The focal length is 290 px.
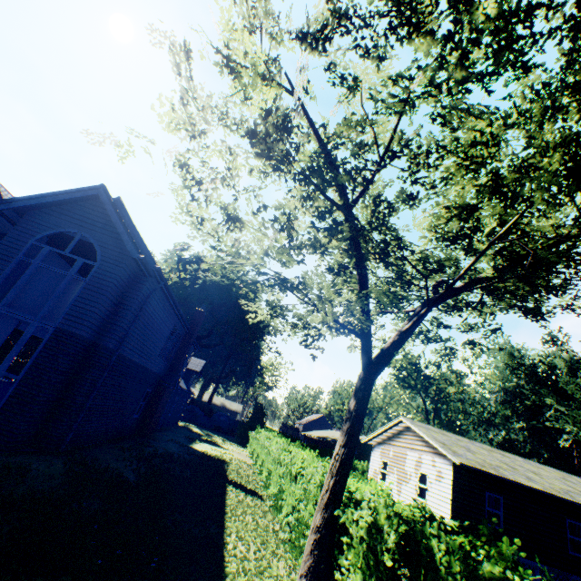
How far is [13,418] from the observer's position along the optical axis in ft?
27.5

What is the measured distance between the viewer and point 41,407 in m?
8.89

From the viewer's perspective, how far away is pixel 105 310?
10484 mm

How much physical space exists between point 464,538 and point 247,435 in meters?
33.0

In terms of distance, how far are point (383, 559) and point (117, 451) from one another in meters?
11.1

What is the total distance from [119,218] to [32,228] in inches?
123

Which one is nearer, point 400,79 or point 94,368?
point 400,79

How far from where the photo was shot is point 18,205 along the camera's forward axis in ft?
33.7

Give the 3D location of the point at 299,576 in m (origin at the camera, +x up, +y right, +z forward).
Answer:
(-5.99, 0.18, 6.10)

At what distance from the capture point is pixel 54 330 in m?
9.45

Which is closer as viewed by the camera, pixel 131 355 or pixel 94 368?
pixel 94 368

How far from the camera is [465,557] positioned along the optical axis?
357cm

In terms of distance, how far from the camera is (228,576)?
637 cm

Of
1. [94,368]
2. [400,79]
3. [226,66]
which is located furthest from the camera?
[94,368]

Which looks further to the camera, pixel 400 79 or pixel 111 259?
pixel 111 259

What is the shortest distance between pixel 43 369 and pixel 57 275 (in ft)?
22.1

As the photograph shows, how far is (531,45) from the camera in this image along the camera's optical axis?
12.1 ft

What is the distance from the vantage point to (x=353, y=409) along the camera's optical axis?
7289mm

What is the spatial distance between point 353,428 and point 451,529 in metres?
2.49

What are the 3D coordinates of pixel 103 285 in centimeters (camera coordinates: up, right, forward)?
(18, -663, 1028)

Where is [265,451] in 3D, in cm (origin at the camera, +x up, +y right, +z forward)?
(-1093, -169, 1970)

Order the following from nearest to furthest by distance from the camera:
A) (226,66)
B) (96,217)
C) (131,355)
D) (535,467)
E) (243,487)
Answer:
(226,66)
(96,217)
(131,355)
(243,487)
(535,467)

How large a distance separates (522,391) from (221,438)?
2532 inches
